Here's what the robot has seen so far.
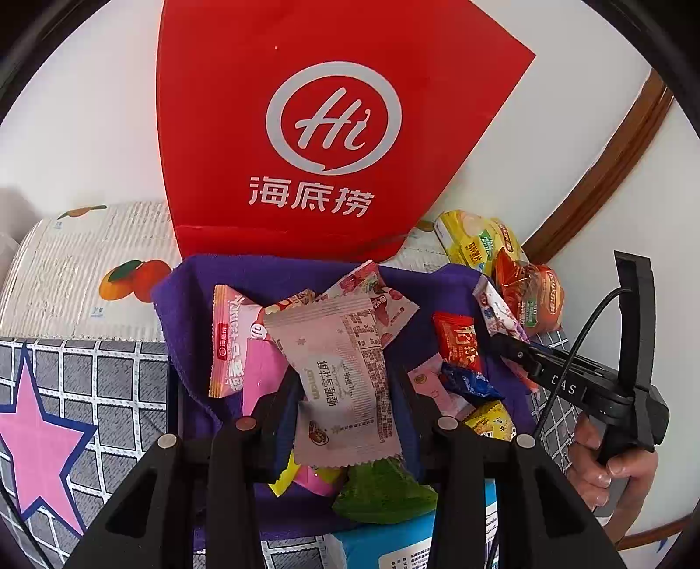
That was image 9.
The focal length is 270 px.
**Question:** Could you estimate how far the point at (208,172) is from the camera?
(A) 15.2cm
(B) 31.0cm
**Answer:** A

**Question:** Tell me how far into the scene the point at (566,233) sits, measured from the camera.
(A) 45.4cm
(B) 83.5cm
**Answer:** A

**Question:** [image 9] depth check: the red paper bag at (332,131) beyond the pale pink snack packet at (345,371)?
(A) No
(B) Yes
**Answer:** B

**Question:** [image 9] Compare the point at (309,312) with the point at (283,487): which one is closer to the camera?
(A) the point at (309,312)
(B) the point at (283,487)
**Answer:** A

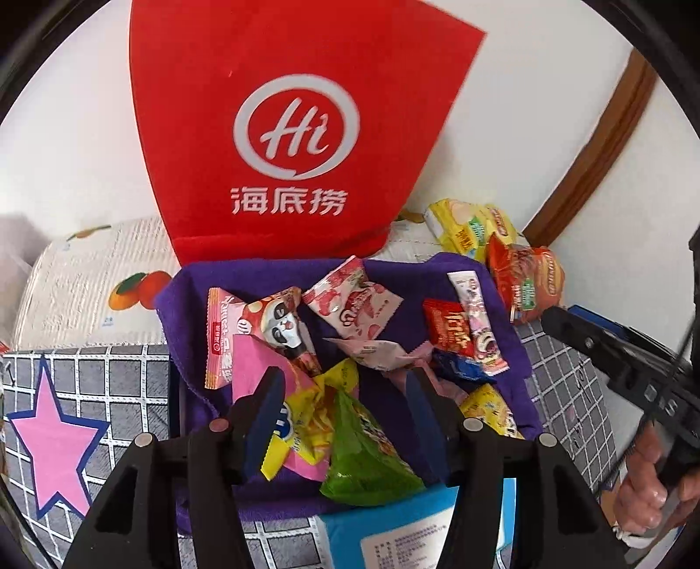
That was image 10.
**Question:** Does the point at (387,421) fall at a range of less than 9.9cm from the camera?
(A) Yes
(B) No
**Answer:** B

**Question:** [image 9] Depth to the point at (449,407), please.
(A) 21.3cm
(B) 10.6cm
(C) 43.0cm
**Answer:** A

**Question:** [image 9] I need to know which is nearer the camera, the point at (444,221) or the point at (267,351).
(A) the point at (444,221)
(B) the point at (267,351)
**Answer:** B

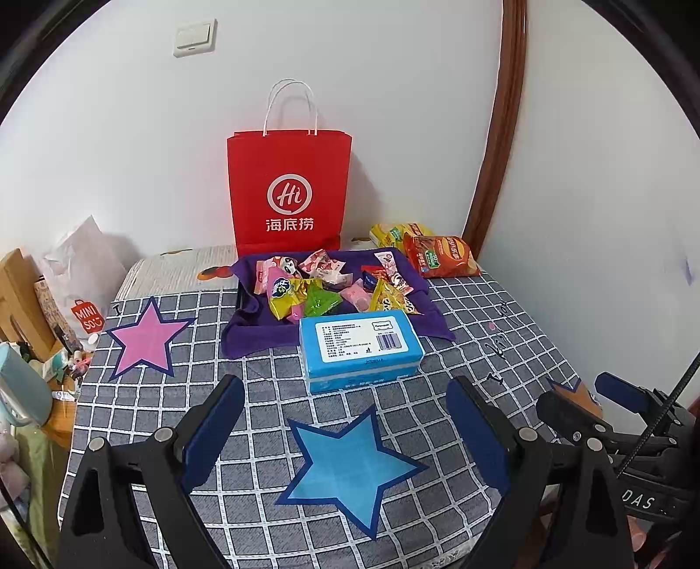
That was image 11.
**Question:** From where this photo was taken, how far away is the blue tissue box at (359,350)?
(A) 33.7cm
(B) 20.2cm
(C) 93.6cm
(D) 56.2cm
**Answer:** A

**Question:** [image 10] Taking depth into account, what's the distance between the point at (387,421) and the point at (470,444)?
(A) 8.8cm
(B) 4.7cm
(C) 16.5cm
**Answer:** C

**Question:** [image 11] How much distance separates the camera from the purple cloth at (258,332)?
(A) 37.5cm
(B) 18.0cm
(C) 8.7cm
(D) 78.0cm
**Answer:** A

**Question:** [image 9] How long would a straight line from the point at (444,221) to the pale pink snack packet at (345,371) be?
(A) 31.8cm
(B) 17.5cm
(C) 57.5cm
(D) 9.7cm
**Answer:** A

